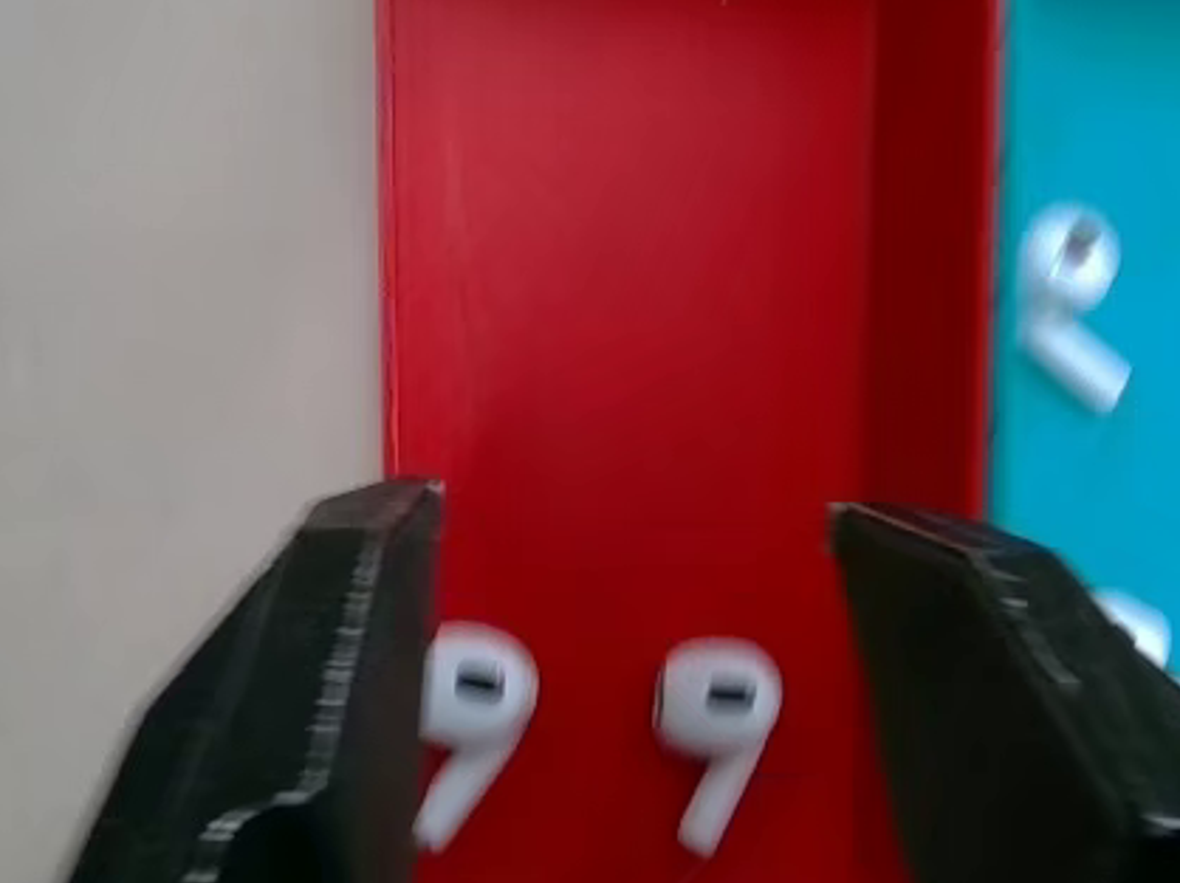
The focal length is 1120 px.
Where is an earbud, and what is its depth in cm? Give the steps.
Position in the image: (724, 684)
Endpoints: (656, 717), (755, 763)
Size in the image = √((755 − 656)² + (763 − 717)²) = 109 px
Physical size ≈ 1.7 cm
Depth = focal length × physical size ÷ size in the image = 1120 × 1.7 ÷ 109 = 17.5 cm
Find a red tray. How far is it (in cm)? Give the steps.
Position in the image: (693, 35)
Endpoints: (388, 397), (987, 410)
Size in the image = √((987 − 388)² + (410 − 397)²) = 599 px
Physical size ≈ 8.5 cm
Depth = focal length × physical size ÷ size in the image = 1120 × 8.5 ÷ 599 = 15.9 cm
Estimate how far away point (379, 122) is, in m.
0.15
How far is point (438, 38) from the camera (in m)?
0.16
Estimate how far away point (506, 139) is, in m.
0.16
